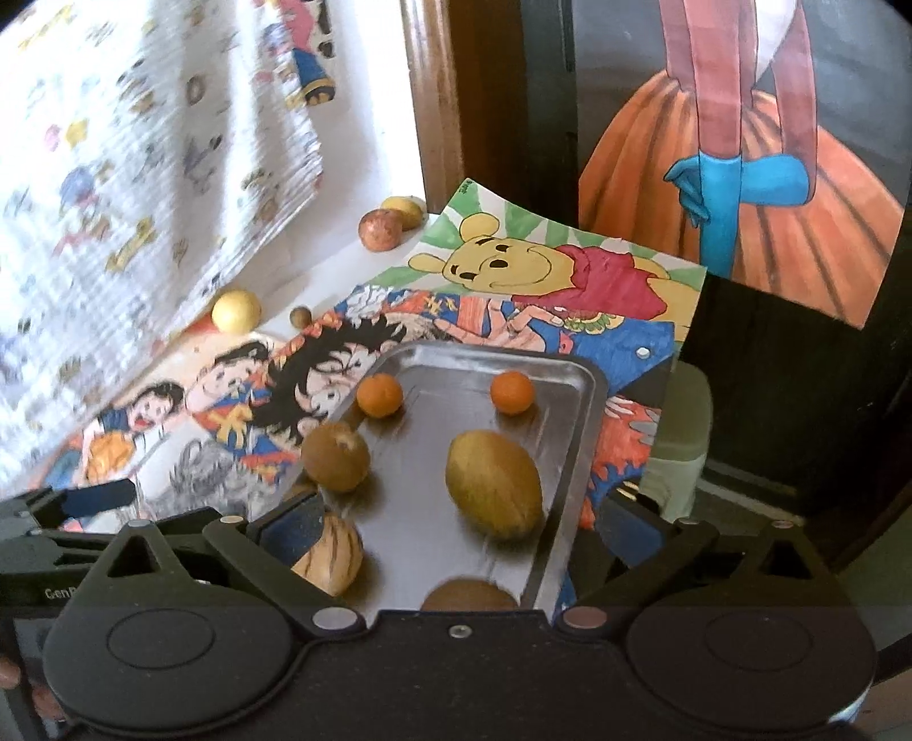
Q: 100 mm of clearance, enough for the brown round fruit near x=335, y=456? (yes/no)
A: yes
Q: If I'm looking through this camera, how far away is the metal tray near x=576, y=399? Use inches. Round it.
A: Around 13 in.
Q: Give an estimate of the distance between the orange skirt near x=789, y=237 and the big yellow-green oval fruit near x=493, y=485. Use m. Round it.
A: I get 0.67 m.
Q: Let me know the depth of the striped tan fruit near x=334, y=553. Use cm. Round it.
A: 22 cm from the camera.
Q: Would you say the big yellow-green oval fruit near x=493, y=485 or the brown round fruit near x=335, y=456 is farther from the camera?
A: The brown round fruit sits farther back.
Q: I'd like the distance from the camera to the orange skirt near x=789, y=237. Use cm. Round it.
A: 51 cm or so.
